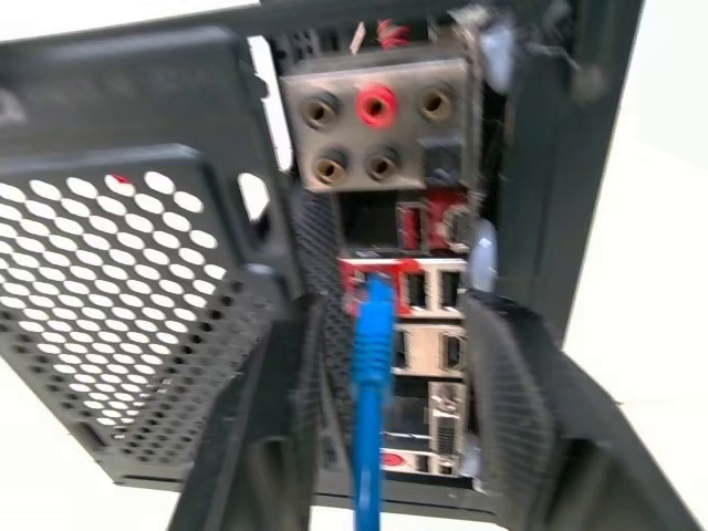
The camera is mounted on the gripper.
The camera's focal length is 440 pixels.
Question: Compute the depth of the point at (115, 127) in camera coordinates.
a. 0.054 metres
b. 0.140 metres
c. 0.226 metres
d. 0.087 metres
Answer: d

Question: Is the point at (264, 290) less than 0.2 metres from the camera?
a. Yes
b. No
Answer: a

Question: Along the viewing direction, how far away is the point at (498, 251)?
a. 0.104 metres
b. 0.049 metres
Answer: a

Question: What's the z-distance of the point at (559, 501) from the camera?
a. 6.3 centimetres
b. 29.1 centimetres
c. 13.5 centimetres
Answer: a

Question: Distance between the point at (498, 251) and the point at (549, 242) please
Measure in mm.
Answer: 11 millimetres

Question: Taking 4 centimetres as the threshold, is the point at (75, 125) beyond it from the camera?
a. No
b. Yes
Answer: b

